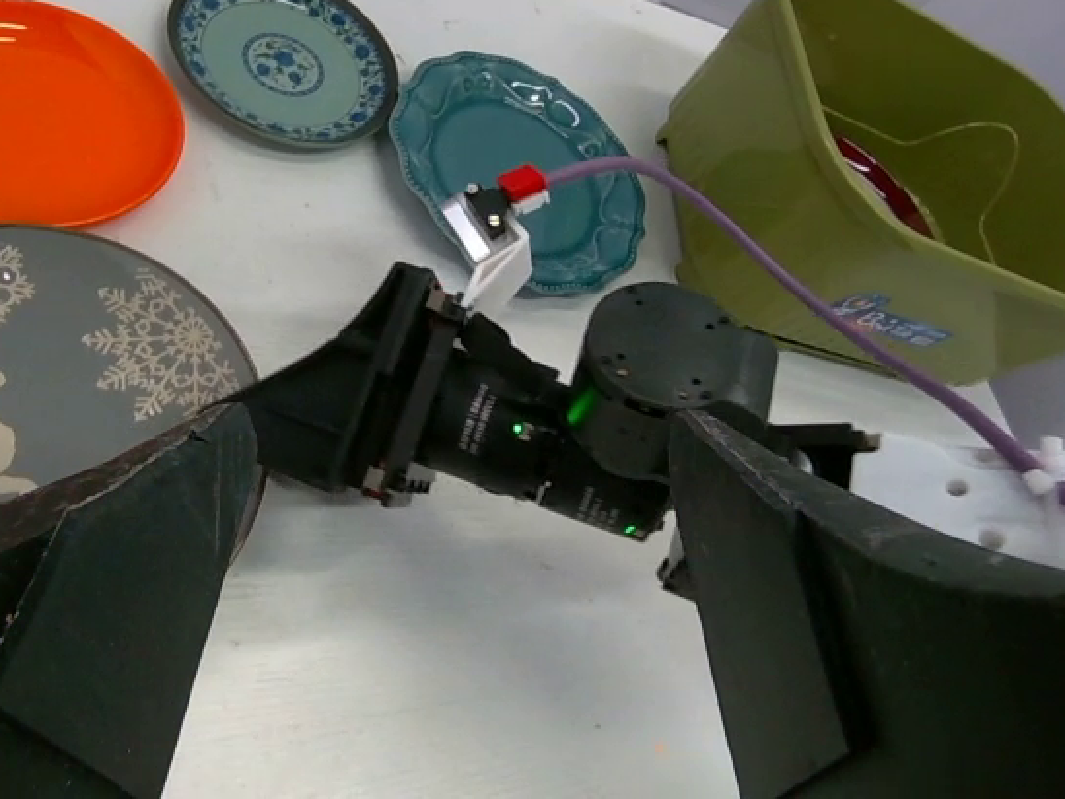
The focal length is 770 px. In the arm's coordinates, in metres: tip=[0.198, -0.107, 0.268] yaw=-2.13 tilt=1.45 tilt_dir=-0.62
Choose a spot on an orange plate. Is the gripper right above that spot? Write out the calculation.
Orange plate: pixel (22, 113)
Spot straight below the gripper: (207, 637)
Offset right in the picture: about -0.149 m
Offset up in the picture: about 0.251 m
Picture right, in the arm's axes = (cos(yaw), sin(yaw)) = (cos(-2.13), sin(-2.13)) = (-0.531, -0.848)
Picture up, in the arm's axes = (-sin(yaw), cos(yaw)) = (0.848, -0.531)
Move = offset right * picture right + offset up * picture up = -0.149 * (-0.531, -0.848) + 0.251 * (0.848, -0.531) = (0.292, -0.007) m
Goal = tip + move = (0.198, -0.107) + (0.292, -0.007) = (0.490, -0.114) m
Distance to move = sqrt(0.292^2 + (-0.007)^2) = 0.292 m
Lined up (within 0.02 m)? 0.292 >= 0.02, so no
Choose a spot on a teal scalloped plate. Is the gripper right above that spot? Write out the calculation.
Teal scalloped plate: pixel (475, 117)
Spot straight below the gripper: (207, 637)
Offset right in the picture: about 0.116 m
Offset up in the picture: about 0.370 m
Picture right, in the arm's axes = (cos(yaw), sin(yaw)) = (cos(-2.13), sin(-2.13)) = (-0.531, -0.848)
Picture up, in the arm's axes = (-sin(yaw), cos(yaw)) = (0.848, -0.531)
Move = offset right * picture right + offset up * picture up = 0.116 * (-0.531, -0.848) + 0.370 * (0.848, -0.531) = (0.252, -0.295) m
Goal = tip + move = (0.198, -0.107) + (0.252, -0.295) = (0.450, -0.402) m
Distance to move = sqrt(0.252^2 + (-0.295)^2) = 0.388 m
Lined up (within 0.02 m)? 0.388 >= 0.02, so no
